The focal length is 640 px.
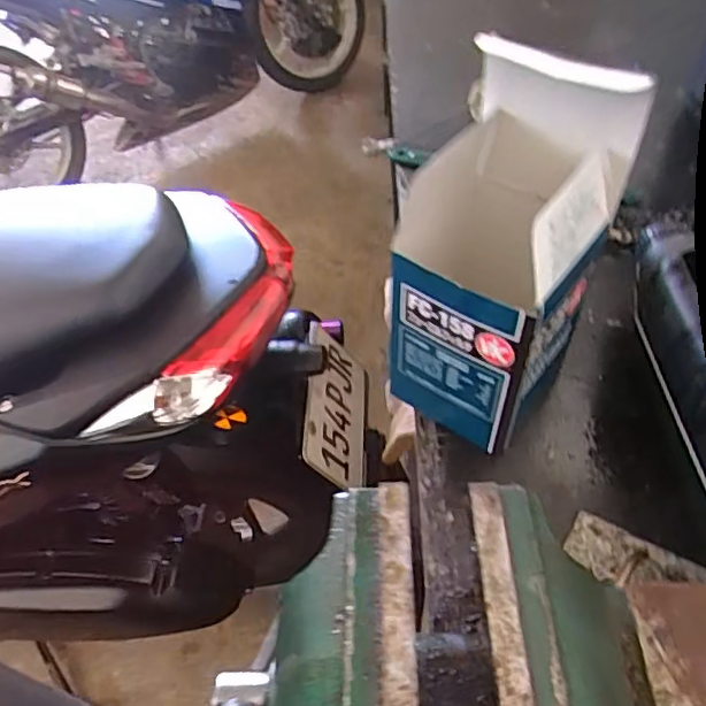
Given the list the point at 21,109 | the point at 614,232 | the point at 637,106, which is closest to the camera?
the point at 637,106

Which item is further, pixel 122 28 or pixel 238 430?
pixel 122 28

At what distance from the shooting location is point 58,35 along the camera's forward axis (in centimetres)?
231.8

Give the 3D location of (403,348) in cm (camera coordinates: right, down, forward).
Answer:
(3.7, -0.3, 47.6)

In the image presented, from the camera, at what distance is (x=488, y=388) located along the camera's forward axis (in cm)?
44.1

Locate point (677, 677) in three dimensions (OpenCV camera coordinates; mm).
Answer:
(135, 135, 267)

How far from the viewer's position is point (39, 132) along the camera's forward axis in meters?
2.278

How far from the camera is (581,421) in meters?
0.516

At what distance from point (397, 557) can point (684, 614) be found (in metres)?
0.135

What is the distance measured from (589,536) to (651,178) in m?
0.572

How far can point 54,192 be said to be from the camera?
782 mm

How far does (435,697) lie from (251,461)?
1.931ft

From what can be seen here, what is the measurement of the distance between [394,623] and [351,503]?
0.059 metres

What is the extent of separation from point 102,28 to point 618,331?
2435mm

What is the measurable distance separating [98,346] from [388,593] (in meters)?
0.488

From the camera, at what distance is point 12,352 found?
0.665m

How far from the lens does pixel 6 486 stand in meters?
0.649

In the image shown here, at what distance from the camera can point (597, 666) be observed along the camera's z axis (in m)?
0.247

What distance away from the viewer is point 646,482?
1.566ft

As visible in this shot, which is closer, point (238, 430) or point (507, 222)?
point (507, 222)

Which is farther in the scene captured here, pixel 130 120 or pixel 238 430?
pixel 130 120

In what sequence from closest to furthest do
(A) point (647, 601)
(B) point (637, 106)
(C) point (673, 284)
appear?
(A) point (647, 601)
(B) point (637, 106)
(C) point (673, 284)

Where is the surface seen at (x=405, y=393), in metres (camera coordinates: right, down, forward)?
(0.042, 0.033, 0.516)
